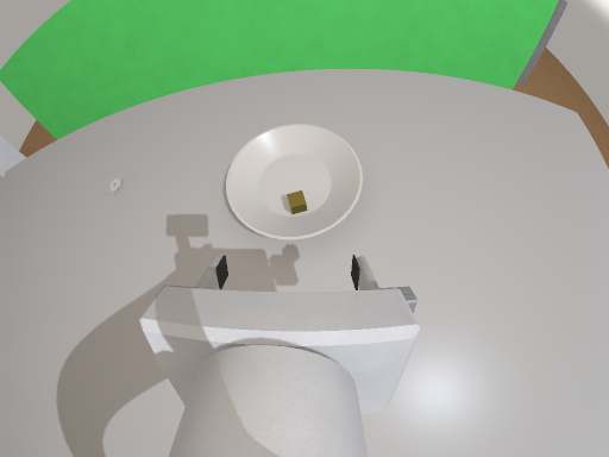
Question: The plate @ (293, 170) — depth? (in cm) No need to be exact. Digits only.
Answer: 30

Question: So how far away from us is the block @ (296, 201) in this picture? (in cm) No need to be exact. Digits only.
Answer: 26

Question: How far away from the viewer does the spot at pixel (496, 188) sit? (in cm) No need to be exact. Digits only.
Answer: 28

